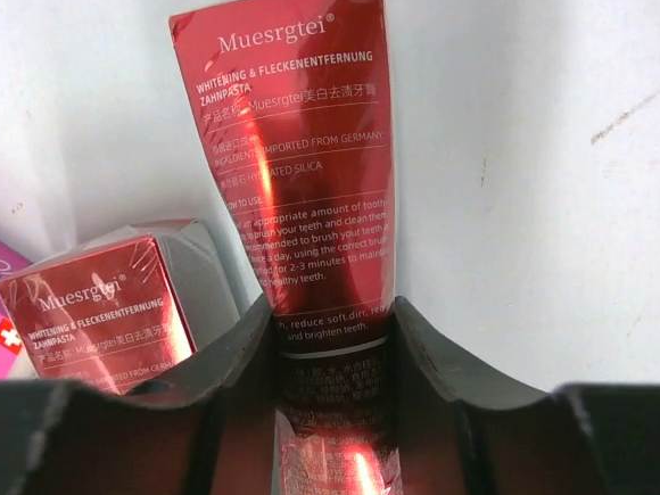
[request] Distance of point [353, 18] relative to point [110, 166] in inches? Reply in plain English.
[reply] Somewhere around 4.3 inches.
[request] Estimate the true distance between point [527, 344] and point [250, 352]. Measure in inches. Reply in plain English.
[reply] 4.6 inches or so.
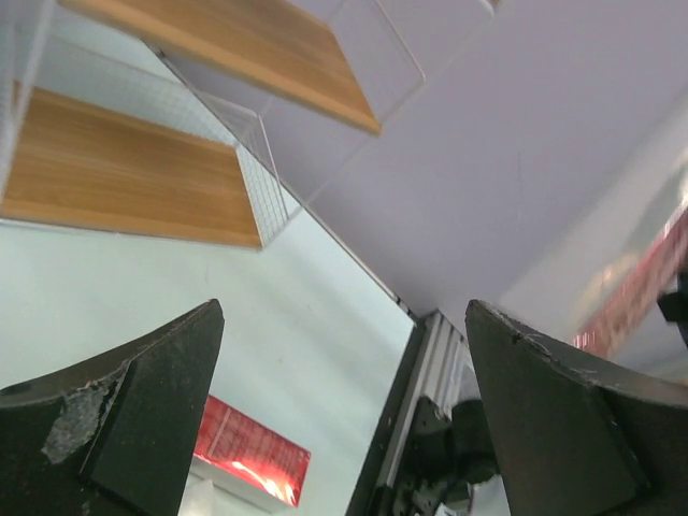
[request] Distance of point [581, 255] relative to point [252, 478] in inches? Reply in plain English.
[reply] Somewhere around 13.4 inches.
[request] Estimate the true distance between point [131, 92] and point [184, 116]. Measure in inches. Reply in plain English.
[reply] 3.0 inches or so.
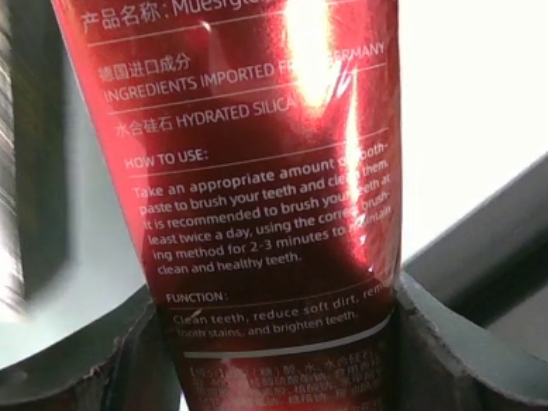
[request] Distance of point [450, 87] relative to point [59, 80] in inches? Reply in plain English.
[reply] Somewhere around 5.0 inches.
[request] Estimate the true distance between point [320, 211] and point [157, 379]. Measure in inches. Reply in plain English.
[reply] 1.8 inches or so.
